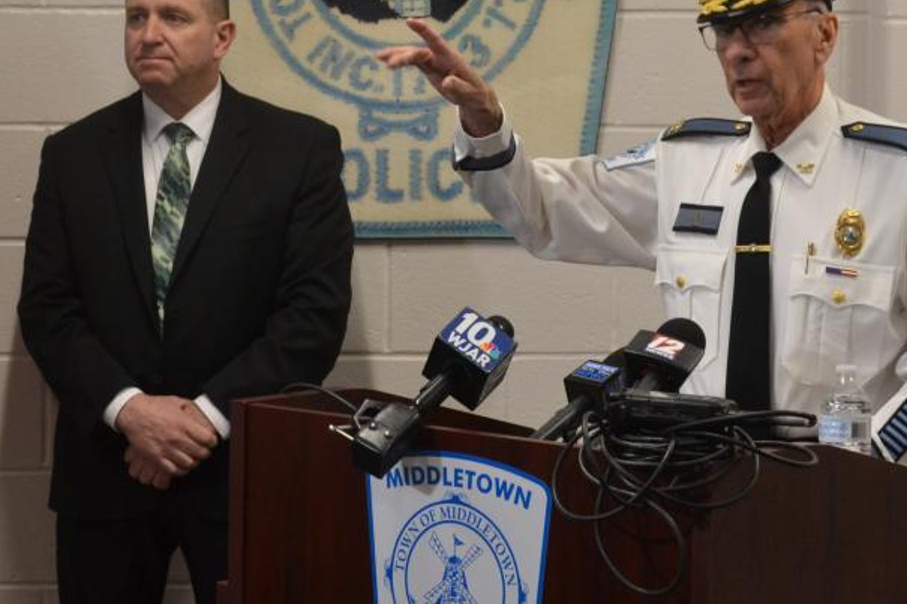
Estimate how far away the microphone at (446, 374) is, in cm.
384.3
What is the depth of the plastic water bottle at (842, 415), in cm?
412.0
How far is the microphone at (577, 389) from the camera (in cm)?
374.1
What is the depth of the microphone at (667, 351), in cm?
378.4
